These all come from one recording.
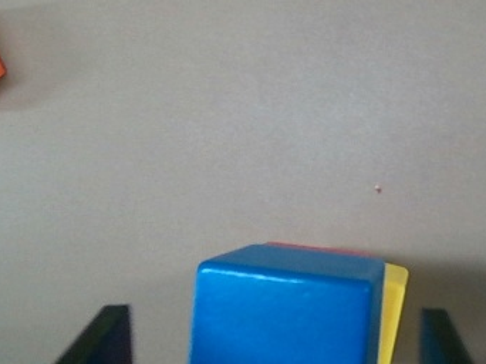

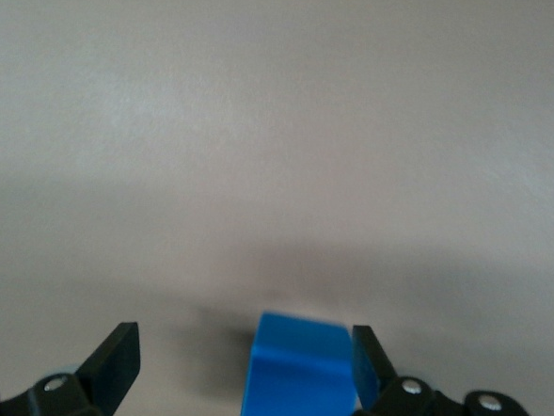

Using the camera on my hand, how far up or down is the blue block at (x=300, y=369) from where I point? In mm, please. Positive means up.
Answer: -16
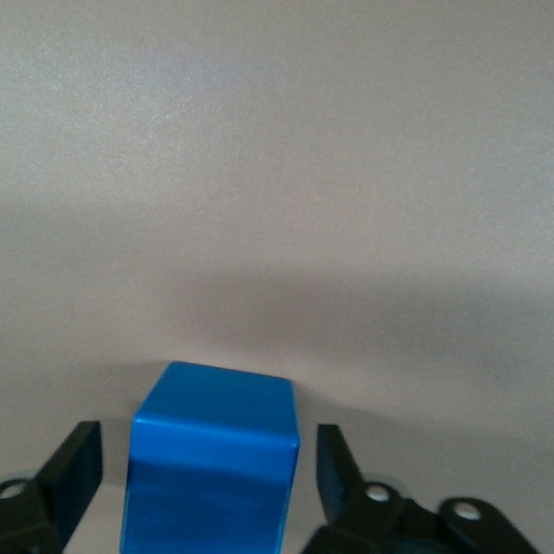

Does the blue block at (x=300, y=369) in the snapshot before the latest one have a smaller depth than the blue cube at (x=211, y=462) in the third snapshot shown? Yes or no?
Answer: no
